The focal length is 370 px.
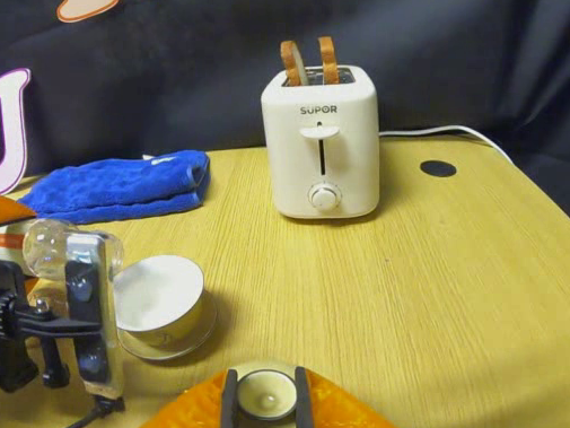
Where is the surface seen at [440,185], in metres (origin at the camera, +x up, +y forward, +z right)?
(0.046, 0.475, 0.219)

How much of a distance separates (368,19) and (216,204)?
41.4 centimetres

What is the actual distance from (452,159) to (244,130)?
369 mm

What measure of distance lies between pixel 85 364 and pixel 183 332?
0.335 ft

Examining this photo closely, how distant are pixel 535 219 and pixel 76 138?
834mm

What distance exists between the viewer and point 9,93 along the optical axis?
55.9 cm

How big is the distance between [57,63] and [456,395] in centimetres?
82.6

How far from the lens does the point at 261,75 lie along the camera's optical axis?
58.0 centimetres

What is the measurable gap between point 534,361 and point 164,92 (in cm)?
69.4

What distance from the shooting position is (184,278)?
0.28 meters

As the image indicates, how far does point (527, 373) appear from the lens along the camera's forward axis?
20.8 cm

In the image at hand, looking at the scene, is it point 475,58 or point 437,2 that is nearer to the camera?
point 437,2

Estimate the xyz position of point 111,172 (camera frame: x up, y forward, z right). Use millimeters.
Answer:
(86, 589, -309)

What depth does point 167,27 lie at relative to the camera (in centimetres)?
52.7

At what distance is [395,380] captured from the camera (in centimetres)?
23.1

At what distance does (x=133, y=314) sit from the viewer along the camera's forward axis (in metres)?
0.26

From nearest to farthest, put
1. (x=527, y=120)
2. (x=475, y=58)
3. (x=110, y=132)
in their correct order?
(x=475, y=58) < (x=527, y=120) < (x=110, y=132)

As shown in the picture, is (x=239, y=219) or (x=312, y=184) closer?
(x=312, y=184)

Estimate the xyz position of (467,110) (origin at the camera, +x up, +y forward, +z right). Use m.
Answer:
(0.209, 0.557, 0.324)

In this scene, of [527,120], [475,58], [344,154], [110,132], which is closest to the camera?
[344,154]

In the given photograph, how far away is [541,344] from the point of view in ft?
0.75

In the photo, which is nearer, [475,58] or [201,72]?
[475,58]

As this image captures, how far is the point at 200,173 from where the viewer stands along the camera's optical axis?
1.771 feet
